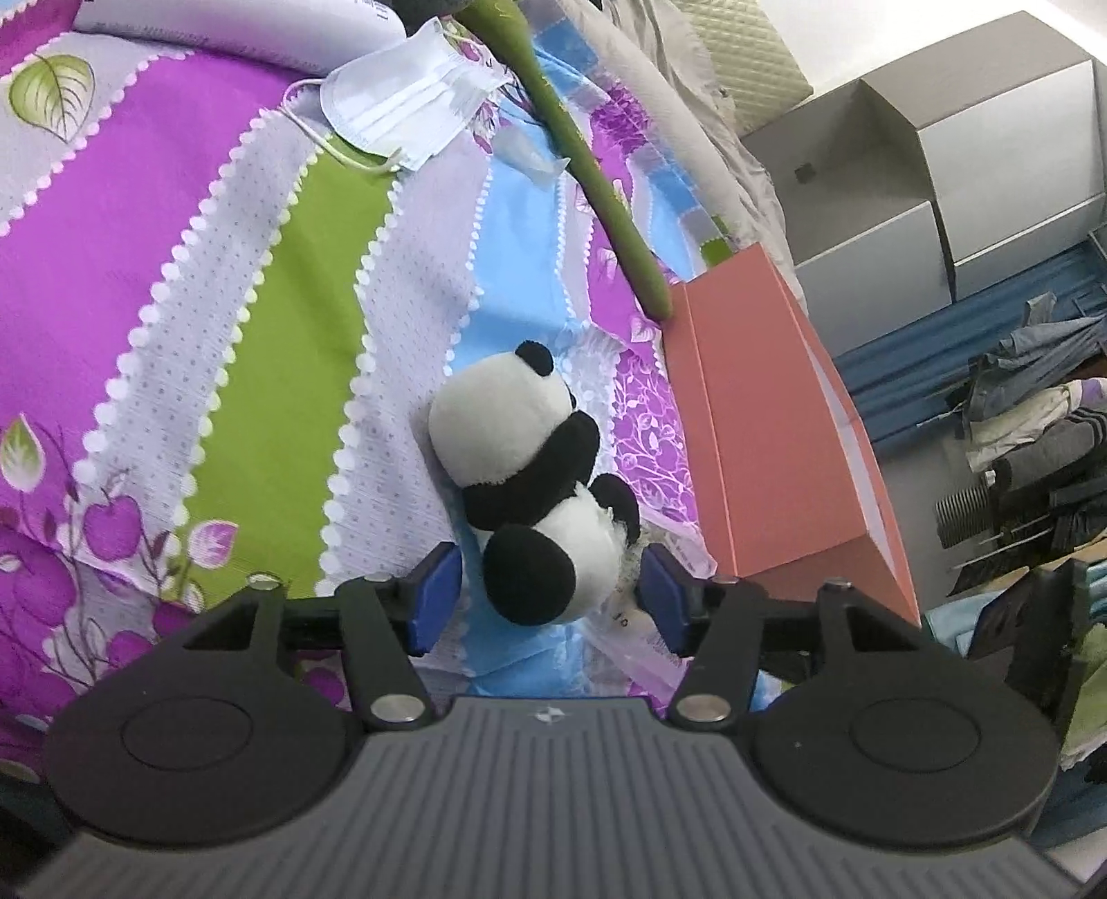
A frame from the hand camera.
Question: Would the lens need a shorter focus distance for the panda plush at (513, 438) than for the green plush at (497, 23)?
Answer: Yes

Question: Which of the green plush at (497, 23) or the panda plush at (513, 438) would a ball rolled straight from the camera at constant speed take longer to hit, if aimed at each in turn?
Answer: The green plush

